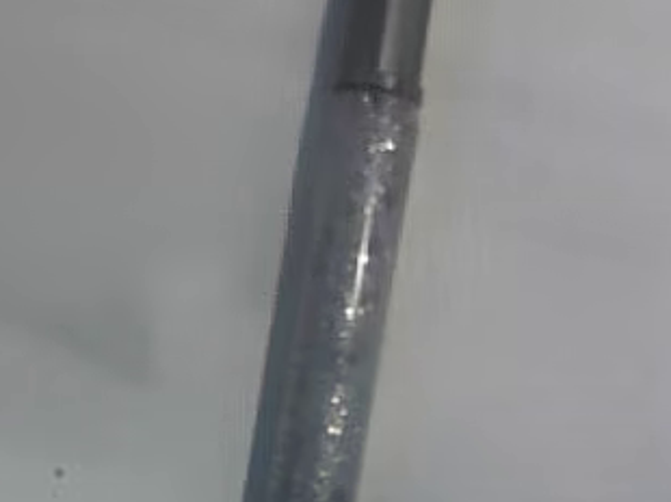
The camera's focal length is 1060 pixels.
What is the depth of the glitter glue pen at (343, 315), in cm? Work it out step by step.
Real size ≈ 1.8 cm
Endpoints: (275, 305), (386, 322)
Size in the image = √((386 − 275)² + (322 − 305)²) = 112 px
Distance = focal length × real size ÷ size in the image = 1060 × 1.8 ÷ 112 = 17.0 cm
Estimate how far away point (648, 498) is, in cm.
17.6
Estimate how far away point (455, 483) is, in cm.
17.5
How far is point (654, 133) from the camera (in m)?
0.174
